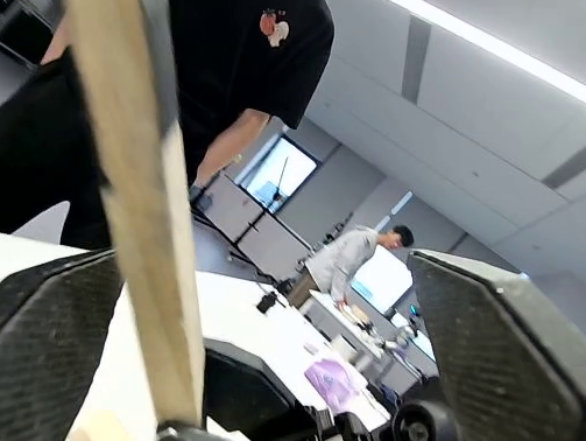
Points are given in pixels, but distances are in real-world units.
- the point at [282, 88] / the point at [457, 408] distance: 87.1 centimeters
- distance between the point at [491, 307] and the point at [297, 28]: 89.1 centimeters
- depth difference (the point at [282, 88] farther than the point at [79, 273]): 79.4 centimeters
